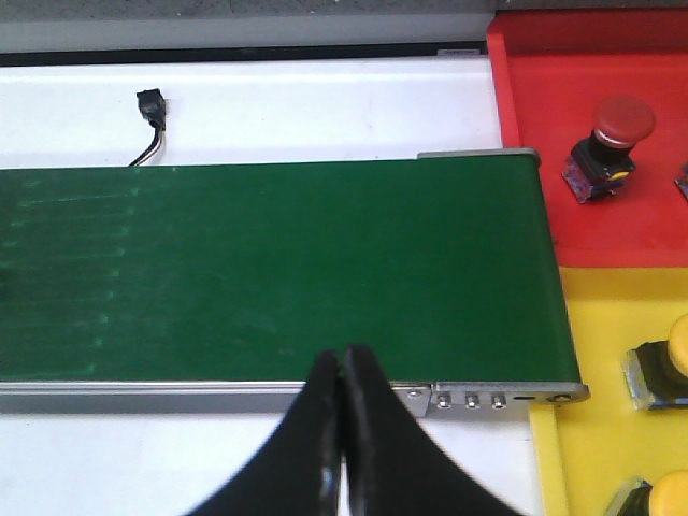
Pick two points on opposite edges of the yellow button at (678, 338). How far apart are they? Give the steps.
Actual size ≈ 2.5 cm
Opposite edges: (678, 319), (678, 369)
Apparent size = 369 - 319 = 50 px
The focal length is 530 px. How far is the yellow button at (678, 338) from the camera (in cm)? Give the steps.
Depth = focal length · actual size / apparent size = 530 · 2.5 / 50 = 26.5 cm
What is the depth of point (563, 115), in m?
0.444
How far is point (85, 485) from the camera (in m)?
0.329
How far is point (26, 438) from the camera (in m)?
0.346
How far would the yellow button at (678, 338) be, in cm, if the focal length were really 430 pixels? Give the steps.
Depth = focal length · actual size / apparent size = 430 · 2.5 / 50 = 21.5 cm
